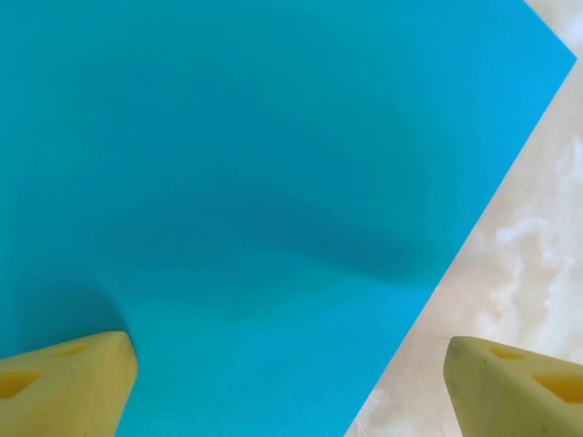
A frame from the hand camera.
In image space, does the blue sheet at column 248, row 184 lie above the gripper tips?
Yes.
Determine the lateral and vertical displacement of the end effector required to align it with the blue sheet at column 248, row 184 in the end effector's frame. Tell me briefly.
You'd move 1.1 centimetres to the left and 4.0 centimetres up.
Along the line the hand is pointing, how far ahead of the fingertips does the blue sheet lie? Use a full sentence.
Projected onto the approach axis, the distance from the fingertips to the blue sheet comes to 1.8 centimetres.
